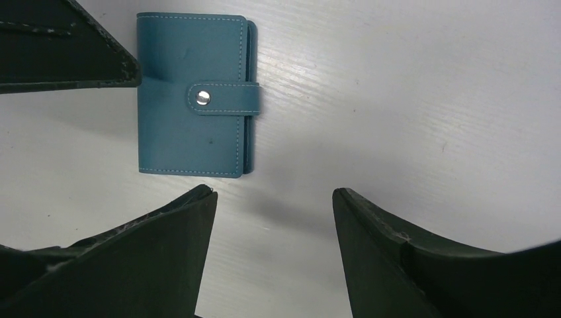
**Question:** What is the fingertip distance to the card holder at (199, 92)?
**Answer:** 8.4 cm.

